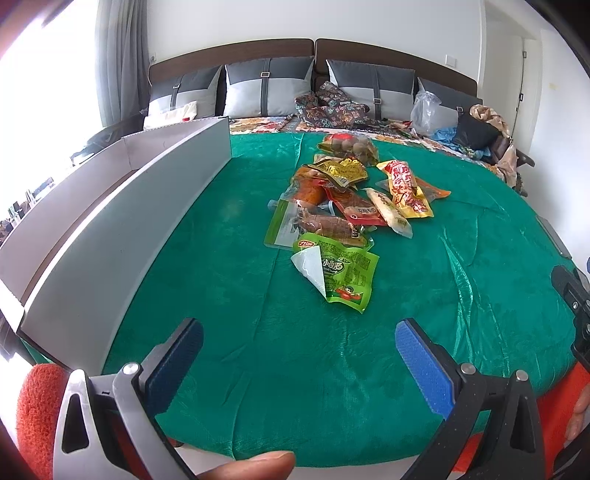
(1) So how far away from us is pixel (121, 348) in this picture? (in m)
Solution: About 0.158 metres.
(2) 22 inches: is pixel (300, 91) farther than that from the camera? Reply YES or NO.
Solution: YES.
